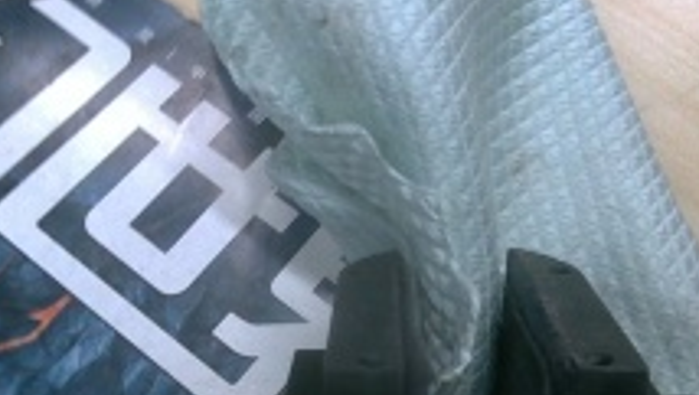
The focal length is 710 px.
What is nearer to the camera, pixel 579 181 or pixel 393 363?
pixel 393 363

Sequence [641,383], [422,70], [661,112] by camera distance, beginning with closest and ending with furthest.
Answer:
[641,383] < [422,70] < [661,112]

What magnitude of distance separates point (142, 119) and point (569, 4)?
76mm

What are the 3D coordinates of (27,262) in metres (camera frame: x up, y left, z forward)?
(-0.011, 0.052, 0.118)

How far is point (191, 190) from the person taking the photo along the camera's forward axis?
125 millimetres

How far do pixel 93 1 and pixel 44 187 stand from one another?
0.134 feet

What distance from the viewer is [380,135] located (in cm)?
9.5

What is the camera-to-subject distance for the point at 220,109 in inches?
5.21

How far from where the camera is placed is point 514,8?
11.0 cm

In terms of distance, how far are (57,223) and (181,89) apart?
3.3 cm

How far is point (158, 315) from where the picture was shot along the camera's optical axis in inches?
4.51

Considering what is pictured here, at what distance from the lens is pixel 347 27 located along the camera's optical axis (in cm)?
9.6

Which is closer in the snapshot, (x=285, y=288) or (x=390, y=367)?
(x=390, y=367)

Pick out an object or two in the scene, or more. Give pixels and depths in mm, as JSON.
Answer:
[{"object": "pale blue-green cloth", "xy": [432, 119], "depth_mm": 92}]

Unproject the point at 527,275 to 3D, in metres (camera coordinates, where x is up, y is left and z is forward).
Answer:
(-0.010, -0.023, 0.088)

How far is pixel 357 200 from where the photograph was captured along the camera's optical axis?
9.7cm

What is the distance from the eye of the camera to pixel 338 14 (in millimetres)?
97

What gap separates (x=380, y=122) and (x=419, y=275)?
2.1 centimetres
